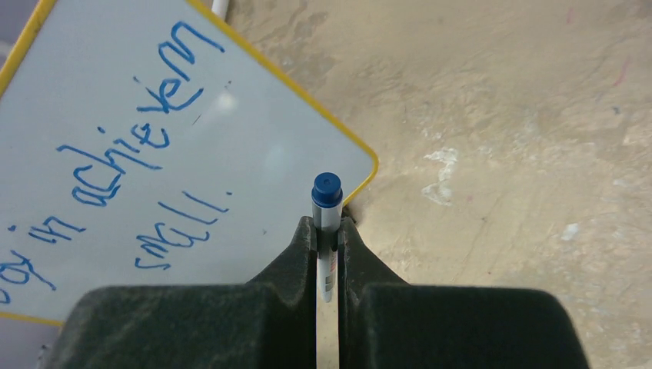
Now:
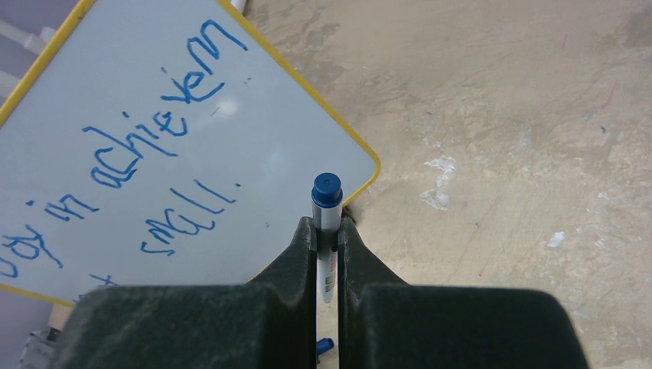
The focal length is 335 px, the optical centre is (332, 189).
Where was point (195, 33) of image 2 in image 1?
[166, 37]
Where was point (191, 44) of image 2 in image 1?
[162, 49]
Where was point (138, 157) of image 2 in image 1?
[120, 173]
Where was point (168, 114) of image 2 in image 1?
[147, 126]
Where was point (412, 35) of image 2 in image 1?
[405, 20]
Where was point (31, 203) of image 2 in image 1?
[13, 228]
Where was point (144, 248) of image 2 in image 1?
[138, 264]
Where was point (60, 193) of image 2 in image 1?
[42, 216]
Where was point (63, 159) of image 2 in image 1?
[40, 181]
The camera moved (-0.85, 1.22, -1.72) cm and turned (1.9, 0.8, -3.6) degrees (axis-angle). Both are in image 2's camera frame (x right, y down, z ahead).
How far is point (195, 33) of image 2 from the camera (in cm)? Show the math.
Same point in image 1: (166, 37)
Lens distortion: small
Corrected for the turn = (166, 37) rotated by (-1.9, -0.8, 3.6) degrees = (172, 39)
Disparity in x = 172 - 195 = -23 px
Pixels from centre = 172 - 332 = -160 px
Depth = (focal length · move right - pixels from centre · move ahead) / disparity = (335 · (-0.85) - (-160) · (-1.72)) / (-23) = (-284.75 - 275.2) / (-23) = -559.95 / (-23) = 24.3 cm
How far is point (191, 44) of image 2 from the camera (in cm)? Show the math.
Same point in image 1: (162, 49)
Lens distortion: small
Corrected for the turn = (162, 49) rotated by (-1.9, -0.8, 3.6) degrees = (167, 51)
Disparity in x = 167 - 191 = -24 px
Pixels from centre = 167 - 332 = -165 px
Depth = (focal length · move right - pixels from centre · move ahead) / disparity = (335 · (-0.85) - (-165) · (-1.72)) / (-24) = (-284.75 - 283.8) / (-24) = -568.55 / (-24) = 23.7 cm
